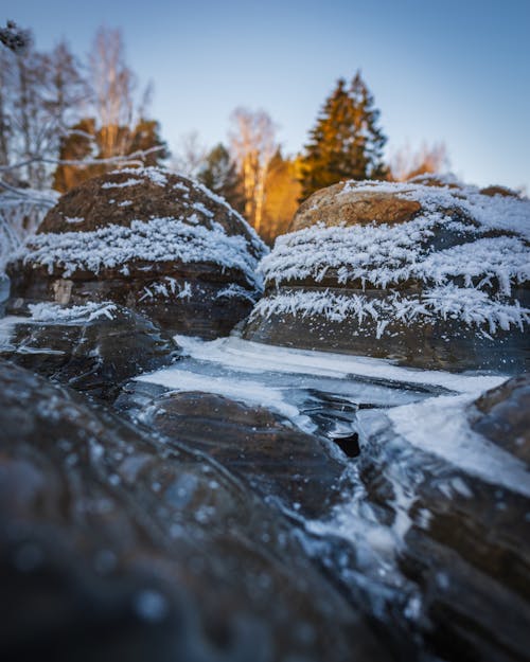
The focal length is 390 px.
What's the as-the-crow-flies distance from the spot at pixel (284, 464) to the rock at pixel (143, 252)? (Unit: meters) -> 0.772
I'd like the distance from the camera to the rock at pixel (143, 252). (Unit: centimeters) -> 106.0
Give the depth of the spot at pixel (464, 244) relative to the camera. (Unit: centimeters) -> 85.0
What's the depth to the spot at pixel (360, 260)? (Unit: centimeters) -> 85.6
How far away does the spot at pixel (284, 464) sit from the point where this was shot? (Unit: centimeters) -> 48.5
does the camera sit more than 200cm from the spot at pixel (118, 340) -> No.
